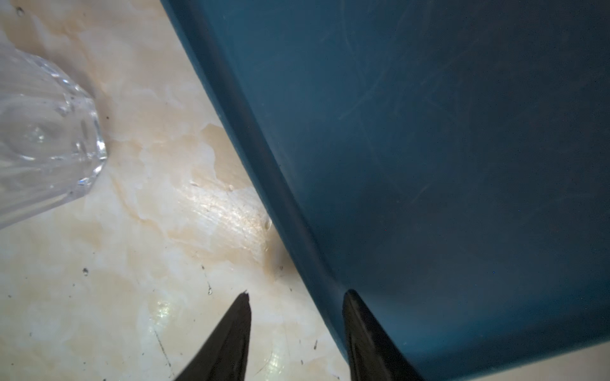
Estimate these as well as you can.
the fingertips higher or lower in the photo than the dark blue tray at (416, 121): Lower
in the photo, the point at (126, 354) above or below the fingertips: Below
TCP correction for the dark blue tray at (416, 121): Right 2.0 in, up 2.7 in
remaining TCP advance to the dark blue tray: 1.2 in
